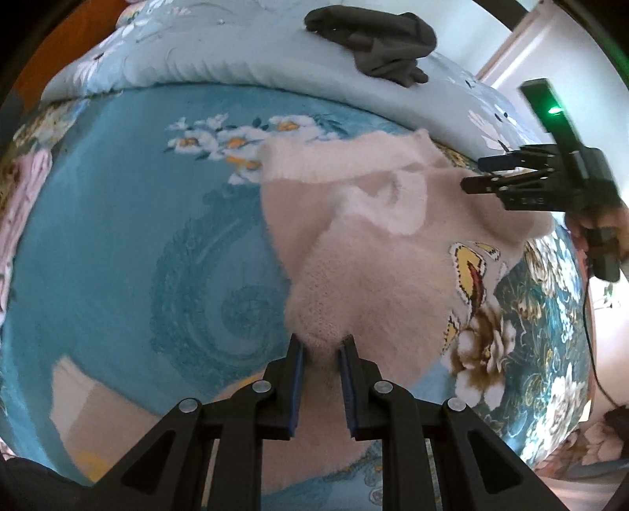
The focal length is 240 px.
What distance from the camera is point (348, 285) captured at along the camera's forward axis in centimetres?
13.3

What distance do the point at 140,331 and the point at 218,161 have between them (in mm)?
206

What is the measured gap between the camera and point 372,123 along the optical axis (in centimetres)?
31.6

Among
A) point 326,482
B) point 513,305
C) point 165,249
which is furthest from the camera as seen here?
point 513,305

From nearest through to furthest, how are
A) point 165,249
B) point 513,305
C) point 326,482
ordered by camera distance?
1. point 326,482
2. point 165,249
3. point 513,305

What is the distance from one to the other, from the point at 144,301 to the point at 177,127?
0.780ft

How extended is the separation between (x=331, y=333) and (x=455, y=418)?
71 millimetres

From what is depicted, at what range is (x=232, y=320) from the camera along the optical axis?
8.04 inches

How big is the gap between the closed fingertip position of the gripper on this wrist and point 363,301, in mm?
33

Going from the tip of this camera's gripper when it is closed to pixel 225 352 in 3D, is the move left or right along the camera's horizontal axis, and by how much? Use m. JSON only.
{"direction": "left", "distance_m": 0.080}

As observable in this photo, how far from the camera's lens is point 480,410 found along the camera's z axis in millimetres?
221

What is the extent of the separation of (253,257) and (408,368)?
167 millimetres

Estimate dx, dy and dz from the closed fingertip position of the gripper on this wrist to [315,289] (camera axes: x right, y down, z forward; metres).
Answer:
(-0.001, -0.027, 0.000)

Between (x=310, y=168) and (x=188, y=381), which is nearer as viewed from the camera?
(x=188, y=381)

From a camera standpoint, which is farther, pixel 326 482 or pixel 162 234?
pixel 162 234

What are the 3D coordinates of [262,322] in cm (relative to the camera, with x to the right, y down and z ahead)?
(-4.9, 4.3, 21.0)

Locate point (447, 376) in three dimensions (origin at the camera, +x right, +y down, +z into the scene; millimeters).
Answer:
(142, 110, 220)

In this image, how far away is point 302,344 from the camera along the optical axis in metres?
0.11

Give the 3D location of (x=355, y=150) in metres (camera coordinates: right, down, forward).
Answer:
(0.047, -0.151, 0.263)

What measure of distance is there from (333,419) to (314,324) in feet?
0.19

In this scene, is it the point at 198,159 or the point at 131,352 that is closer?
the point at 131,352

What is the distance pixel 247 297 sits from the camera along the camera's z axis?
0.21 meters

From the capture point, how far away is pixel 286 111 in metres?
0.29

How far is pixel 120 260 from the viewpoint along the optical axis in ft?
0.61

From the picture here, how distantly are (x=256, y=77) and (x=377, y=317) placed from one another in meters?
0.37

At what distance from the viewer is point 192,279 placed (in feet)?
0.67

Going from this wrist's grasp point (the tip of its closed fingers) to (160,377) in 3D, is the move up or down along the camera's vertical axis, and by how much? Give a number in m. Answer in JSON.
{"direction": "down", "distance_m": 0.056}
